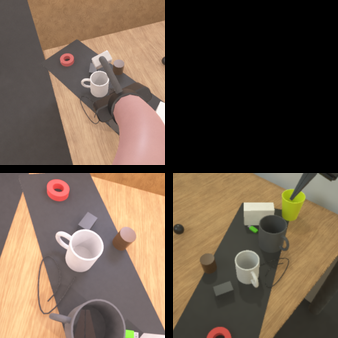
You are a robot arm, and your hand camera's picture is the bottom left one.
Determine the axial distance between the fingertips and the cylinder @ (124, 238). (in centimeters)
26.9 centimeters
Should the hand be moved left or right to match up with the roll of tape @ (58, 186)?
left
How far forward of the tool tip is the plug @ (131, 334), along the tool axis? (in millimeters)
148 millimeters
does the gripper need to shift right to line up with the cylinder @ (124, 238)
yes
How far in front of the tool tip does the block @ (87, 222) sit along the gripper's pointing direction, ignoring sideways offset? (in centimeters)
30.2 centimeters
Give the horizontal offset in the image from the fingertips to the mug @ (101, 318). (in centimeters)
3.2 centimeters to the right
